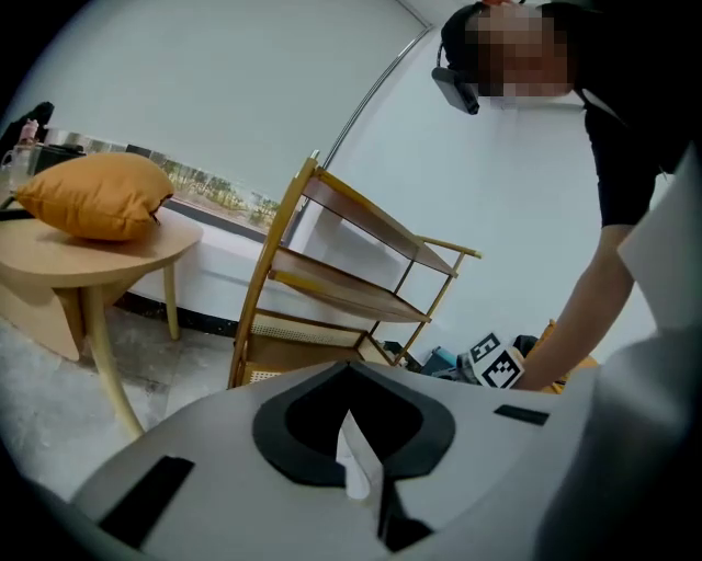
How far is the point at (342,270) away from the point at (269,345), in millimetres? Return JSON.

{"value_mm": 455}

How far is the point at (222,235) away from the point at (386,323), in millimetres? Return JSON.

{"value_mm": 1027}

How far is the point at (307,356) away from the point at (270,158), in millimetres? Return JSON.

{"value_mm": 906}

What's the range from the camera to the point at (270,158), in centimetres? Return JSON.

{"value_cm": 59.6}

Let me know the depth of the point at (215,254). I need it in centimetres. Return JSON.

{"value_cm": 46.2}

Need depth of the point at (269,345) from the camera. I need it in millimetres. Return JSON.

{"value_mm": 632}

